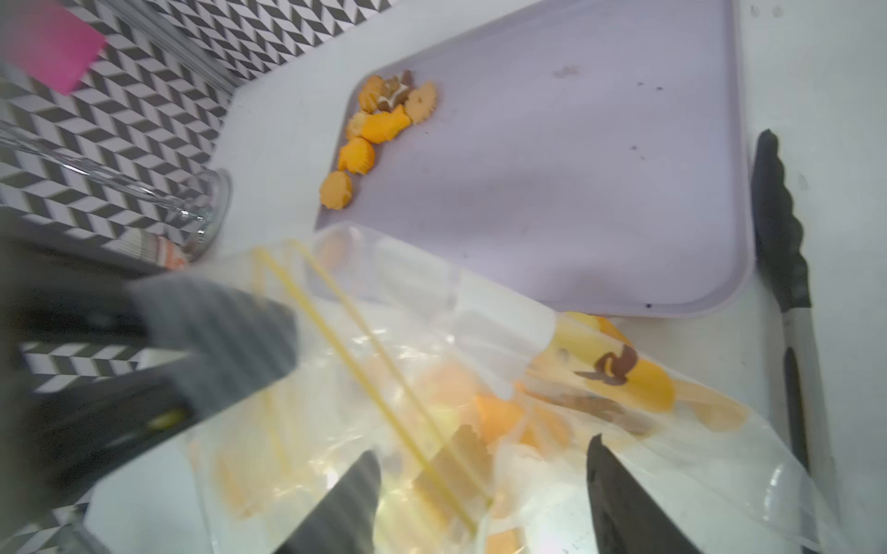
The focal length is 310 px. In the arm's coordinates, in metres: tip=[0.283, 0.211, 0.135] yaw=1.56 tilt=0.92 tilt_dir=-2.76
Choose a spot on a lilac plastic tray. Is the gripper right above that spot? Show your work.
Lilac plastic tray: pixel (568, 179)
Going straight down, the gripper lands at: (543, 437)
Gap right in the image ≈ 0.034 m
Gap up in the image ≈ 0.166 m
Image right, in the arm's axes = (cos(yaw), sin(yaw)) = (cos(1.56), sin(1.56)) = (0.011, 1.000)
Image up, in the arm's axes = (-sin(yaw), cos(yaw)) = (-1.000, 0.011)
Move = gap right × image right + gap up × image up = 0.034 × (0.011, 1.000) + 0.166 × (-1.000, 0.011) = (-0.166, 0.036) m
Goal = tip + move = (0.283, 0.211) + (-0.166, 0.036) = (0.117, 0.247) m
Length of the move = √((-0.166)² + 0.036²) = 0.170 m
Lined up (within 0.02 m)? 0.170 ≥ 0.02, so no
